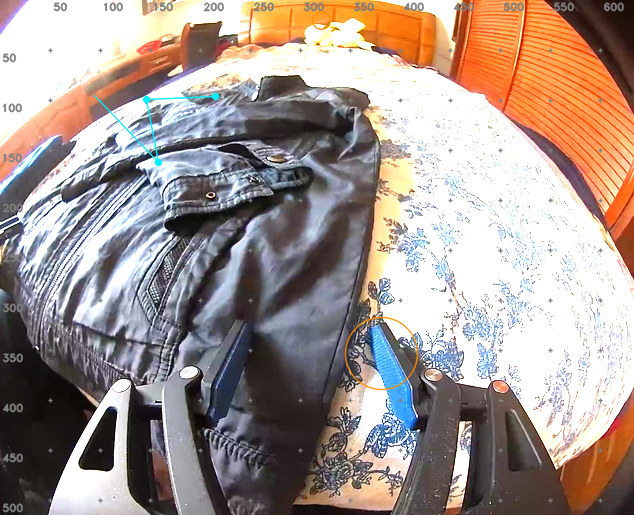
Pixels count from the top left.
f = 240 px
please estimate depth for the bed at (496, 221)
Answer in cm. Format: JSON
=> {"estimate_cm": 19.3}
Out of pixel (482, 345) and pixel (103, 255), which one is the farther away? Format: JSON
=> {"estimate": "pixel (103, 255)"}
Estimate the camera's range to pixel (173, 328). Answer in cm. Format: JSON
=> {"estimate_cm": 11.4}
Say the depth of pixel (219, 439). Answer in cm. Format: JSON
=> {"estimate_cm": 8.4}
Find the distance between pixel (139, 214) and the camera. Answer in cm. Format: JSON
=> {"estimate_cm": 17.6}
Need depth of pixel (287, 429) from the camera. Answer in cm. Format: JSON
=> {"estimate_cm": 8.8}
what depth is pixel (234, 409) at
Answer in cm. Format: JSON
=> {"estimate_cm": 9.3}
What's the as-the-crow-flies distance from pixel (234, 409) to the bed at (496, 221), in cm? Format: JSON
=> {"estimate_cm": 26.8}
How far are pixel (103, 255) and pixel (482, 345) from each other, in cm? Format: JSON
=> {"estimate_cm": 27.3}
